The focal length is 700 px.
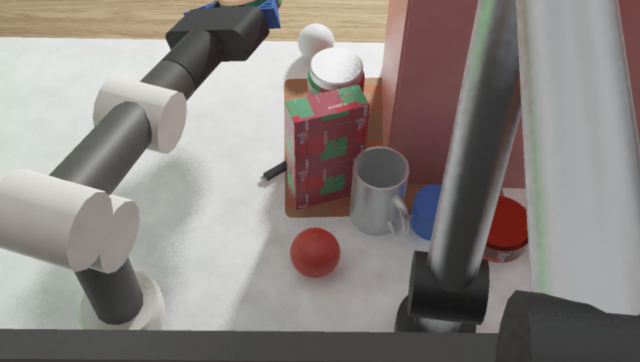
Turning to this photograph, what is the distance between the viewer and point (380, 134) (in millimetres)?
1011

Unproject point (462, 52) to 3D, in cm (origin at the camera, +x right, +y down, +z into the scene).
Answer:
(15.5, -14.0, 76.7)

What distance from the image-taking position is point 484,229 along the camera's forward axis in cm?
65.1

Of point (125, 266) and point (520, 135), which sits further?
point (520, 135)

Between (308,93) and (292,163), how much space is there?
149 millimetres

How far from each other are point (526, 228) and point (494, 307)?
0.354 ft

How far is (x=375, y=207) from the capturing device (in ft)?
2.807

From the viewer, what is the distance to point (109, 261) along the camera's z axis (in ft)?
2.176

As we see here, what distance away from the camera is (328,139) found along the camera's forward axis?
835 millimetres

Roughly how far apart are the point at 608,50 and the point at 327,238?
532mm

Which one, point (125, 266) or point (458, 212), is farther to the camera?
point (125, 266)

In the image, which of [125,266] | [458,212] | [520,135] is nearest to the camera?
[458,212]

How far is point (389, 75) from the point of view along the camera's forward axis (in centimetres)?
92.9

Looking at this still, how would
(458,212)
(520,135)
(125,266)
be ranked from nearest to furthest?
(458,212), (125,266), (520,135)

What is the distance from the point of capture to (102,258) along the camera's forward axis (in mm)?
649

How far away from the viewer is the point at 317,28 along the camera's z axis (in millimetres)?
1065

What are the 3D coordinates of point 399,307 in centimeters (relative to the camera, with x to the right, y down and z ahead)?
(9.2, 14.6, 80.8)

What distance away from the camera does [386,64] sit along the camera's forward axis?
0.999 m

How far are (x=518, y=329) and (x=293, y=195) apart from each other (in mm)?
649

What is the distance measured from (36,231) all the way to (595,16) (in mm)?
457

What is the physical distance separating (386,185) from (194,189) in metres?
0.258

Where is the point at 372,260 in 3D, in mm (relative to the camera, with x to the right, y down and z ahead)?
(66, 100, 883)
